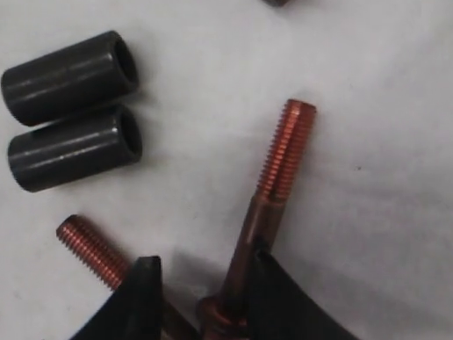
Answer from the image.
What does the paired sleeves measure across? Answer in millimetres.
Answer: 17 mm
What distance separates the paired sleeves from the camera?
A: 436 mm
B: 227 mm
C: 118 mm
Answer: C
